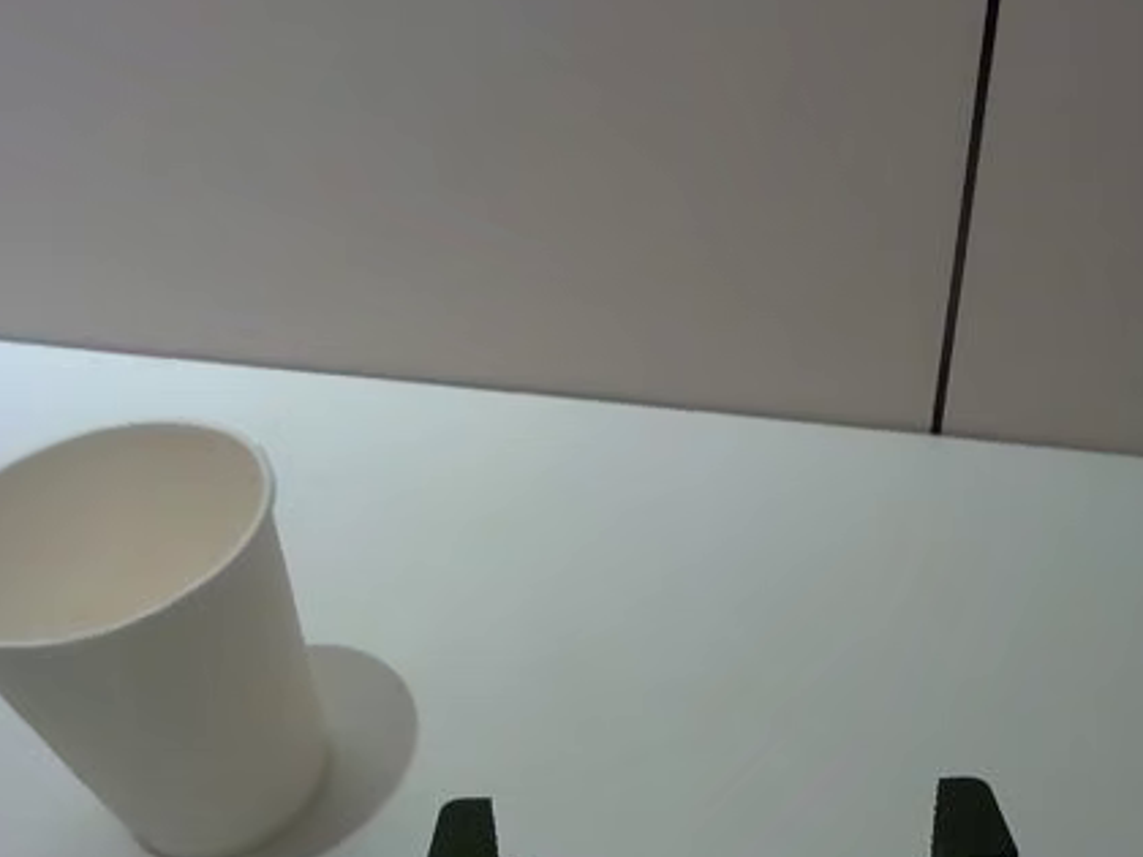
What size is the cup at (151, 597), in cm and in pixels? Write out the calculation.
Physical size: about 12.5 cm
Edge pixels: (16, 462), (322, 768)
Apparent size = sqrt((322 - 16)^2 + (768 - 462)^2) = 433 px
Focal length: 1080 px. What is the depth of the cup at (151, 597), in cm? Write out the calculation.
Depth = focal length * physical size / apparent size = 1080 * 12.5 / 433 = 31.2 cm
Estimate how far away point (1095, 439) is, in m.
0.454
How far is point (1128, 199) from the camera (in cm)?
38.3
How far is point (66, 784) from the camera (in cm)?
35.2
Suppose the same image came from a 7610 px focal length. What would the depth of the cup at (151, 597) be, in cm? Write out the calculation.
Depth = focal length * physical size / apparent size = 7610 * 12.5 / 433 = 219.7 cm
